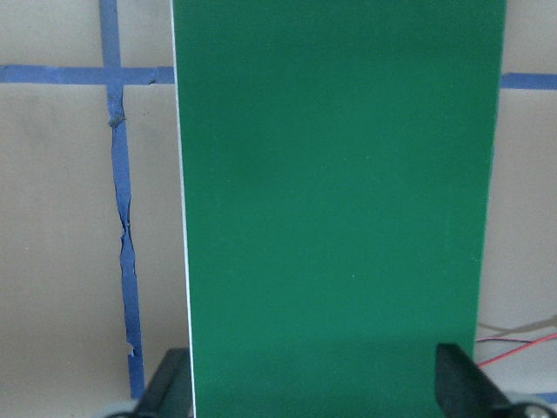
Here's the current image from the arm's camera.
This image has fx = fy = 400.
<question>Does the spot at (236, 231) sit beyond the 30 cm mark from the camera? Yes or no?</question>
<answer>no</answer>
<question>Based on this photo, what's the distance between the spot at (258, 375) and the spot at (26, 86) (centimetres)? No need to be exact.</question>
<answer>about 21 cm</answer>
<question>The spot at (542, 35) is how far from the camera (centimetres)? No need to be exact.</question>
<answer>about 26 cm</answer>
<question>is the spot at (80, 282) further away than 60 cm from cam
Yes or no?</question>
<answer>no</answer>
<question>From this vantage point, how far off is the spot at (258, 375) (centimetres)? No need to be exact.</question>
<answer>about 21 cm</answer>
<question>The spot at (295, 37) is how far from the camera (centimetres)? No need to be exact.</question>
<answer>about 18 cm</answer>
<question>Checking: how far is the spot at (26, 86) from my camera right now (centimetres)? No need to be exact.</question>
<answer>about 24 cm</answer>
